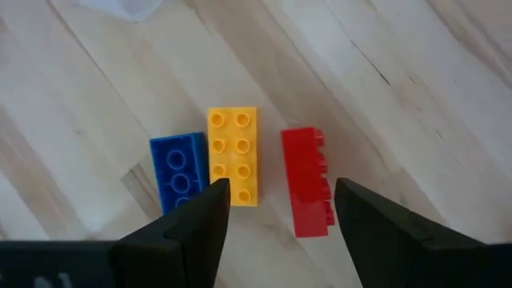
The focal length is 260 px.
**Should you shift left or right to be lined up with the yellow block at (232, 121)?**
Left.

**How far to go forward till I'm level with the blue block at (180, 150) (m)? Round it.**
Approx. 0.06 m.

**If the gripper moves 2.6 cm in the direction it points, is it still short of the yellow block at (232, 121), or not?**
Yep.

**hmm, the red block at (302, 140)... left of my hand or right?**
Right.

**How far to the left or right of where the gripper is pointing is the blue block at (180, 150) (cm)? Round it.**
6 cm to the left.

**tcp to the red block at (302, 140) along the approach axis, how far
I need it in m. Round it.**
Approx. 0.04 m.

